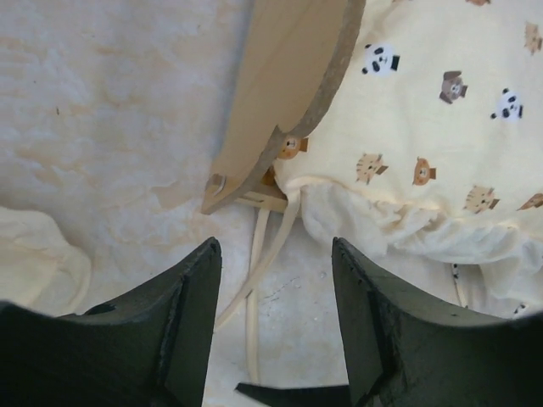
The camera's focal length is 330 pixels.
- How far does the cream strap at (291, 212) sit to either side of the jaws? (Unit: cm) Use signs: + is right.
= 1
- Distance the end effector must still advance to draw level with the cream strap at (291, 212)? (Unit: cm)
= 10
